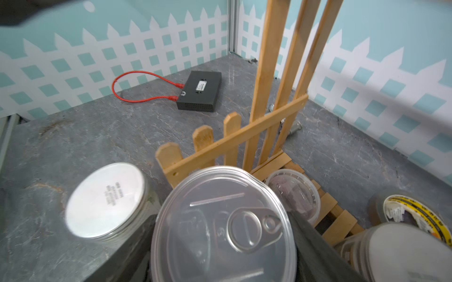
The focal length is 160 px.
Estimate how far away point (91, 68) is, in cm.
46.7
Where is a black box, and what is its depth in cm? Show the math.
Location: (198, 96)
Opposite edges: (182, 89), (218, 92)
Apparent span = √((218 − 182)² + (92 − 89)²) = 36 px
Physical span ≈ 10.3 cm
Depth = focal length × physical span / apparent span = 160 × 10.3 / 36 = 45.8 cm
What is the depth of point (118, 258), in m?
0.063
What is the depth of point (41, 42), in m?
0.384
